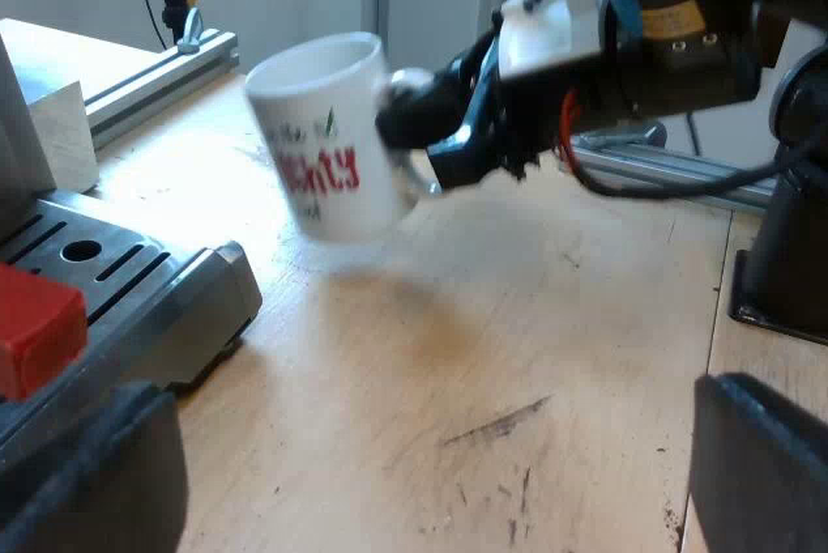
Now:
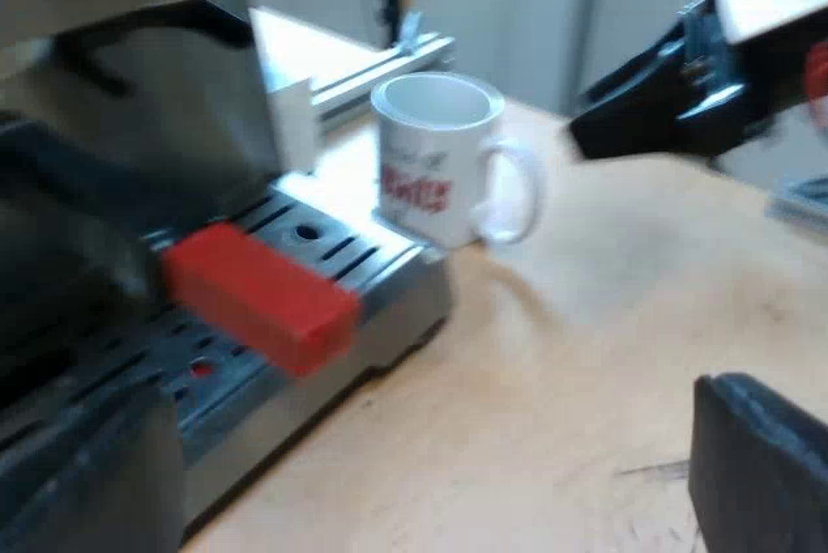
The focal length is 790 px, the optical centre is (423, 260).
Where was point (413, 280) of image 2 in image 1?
[210, 284]
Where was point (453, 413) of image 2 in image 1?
[272, 415]
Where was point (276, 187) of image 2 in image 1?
[49, 201]
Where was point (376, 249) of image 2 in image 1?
[168, 254]
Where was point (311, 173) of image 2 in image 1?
[93, 187]
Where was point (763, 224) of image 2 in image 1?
[557, 184]
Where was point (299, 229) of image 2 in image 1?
[76, 246]
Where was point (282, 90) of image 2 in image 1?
[46, 99]
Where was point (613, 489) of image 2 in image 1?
[440, 461]
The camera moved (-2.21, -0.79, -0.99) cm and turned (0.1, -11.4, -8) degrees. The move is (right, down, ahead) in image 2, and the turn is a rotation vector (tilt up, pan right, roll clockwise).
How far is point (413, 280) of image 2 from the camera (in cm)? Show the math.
In image 1: (210, 284)
Lens distortion: small
Corrected for the turn = (210, 284) rotated by (-0.1, 11.4, 8) degrees = (370, 266)
Parallax in x = 370 - 413 = -43 px
Pixels from centre = 370 - 423 = -53 px
Depth = (focal length · move right - pixels from centre · move ahead) / parallax = (790 · (-2.21) - (-53) · (-0.99)) / (-43) = (-1745.9 - 52.47) / (-43) = -1798.37 / (-43) = 41.8 cm
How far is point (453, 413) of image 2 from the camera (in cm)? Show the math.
In image 1: (272, 415)
Lens distortion: small
Corrected for the turn = (272, 415) rotated by (-0.1, 11.4, 8) degrees = (411, 402)
Parallax in x = 411 - 453 = -42 px
Pixels from centre = 411 - 423 = -12 px
Depth = (focal length · move right - pixels from centre · move ahead) / parallax = (790 · (-2.21) - (-12) · (-0.99)) / (-42) = (-1745.9 - 11.88) / (-42) = -1757.78 / (-42) = 41.9 cm
